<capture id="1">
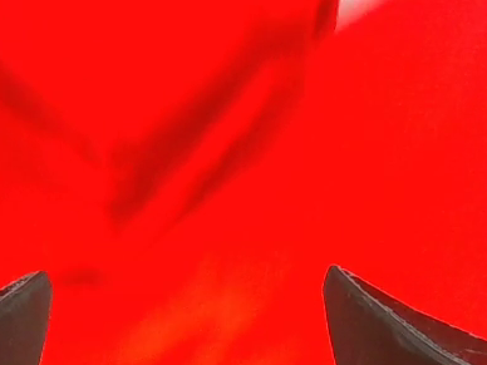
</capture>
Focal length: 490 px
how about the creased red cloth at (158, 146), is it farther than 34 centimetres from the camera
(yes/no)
No.
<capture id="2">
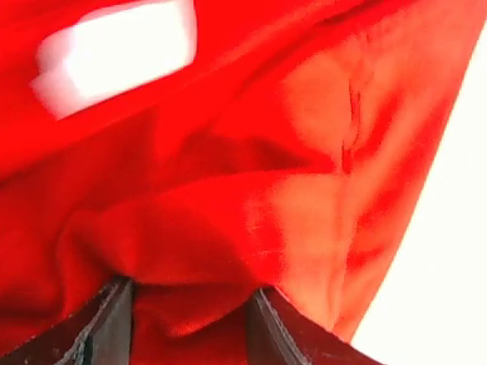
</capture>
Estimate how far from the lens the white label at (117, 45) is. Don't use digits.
Thirteen centimetres.
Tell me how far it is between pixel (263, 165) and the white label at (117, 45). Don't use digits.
Six centimetres.
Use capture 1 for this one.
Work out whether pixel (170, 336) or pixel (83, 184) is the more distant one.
Pixel (170, 336).
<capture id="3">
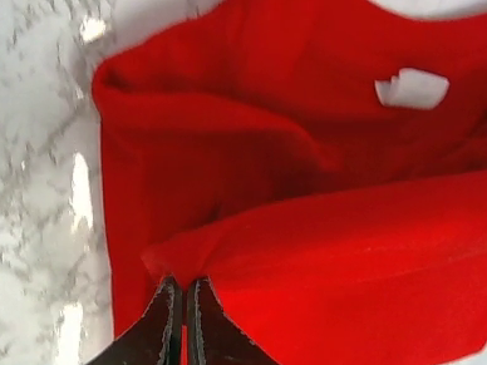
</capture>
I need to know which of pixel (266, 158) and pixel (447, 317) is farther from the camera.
Pixel (447, 317).
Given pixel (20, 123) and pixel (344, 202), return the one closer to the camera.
Pixel (20, 123).
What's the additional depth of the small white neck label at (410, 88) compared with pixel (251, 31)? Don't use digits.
Five centimetres.
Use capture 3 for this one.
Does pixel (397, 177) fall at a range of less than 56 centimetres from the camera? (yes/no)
Yes.
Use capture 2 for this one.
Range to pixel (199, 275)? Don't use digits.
Fourteen centimetres.
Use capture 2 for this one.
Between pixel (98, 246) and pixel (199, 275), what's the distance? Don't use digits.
Three centimetres.
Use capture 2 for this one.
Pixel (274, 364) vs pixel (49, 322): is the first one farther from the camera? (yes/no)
No.
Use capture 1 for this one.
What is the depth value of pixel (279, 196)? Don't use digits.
Twenty-five centimetres.
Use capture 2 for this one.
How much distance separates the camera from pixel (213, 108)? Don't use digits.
Fifteen centimetres.
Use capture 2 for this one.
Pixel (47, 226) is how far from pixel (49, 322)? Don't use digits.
Three centimetres.
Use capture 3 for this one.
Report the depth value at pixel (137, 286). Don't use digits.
Twenty-one centimetres.
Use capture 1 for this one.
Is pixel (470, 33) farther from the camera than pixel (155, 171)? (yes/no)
Yes.
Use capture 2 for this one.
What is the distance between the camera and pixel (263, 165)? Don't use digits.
Fifteen centimetres.
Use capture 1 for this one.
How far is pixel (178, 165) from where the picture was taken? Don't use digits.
Twenty-three centimetres.
